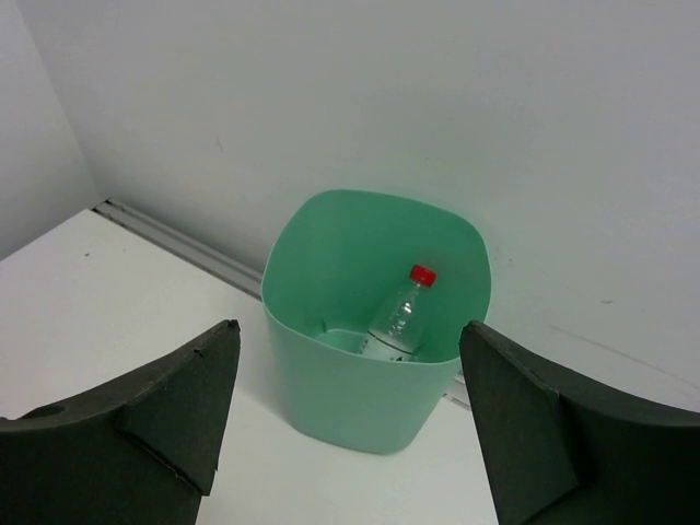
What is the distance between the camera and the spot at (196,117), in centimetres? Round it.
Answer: The camera is 62 cm from the spot at (196,117).
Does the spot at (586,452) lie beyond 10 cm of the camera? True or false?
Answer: false
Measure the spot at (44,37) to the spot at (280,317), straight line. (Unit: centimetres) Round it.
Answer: Looks like 63 cm.
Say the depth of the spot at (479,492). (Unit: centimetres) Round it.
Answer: Looks like 53 cm.
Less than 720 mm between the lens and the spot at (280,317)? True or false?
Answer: true
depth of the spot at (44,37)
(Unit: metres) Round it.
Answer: Maybe 0.68 m.
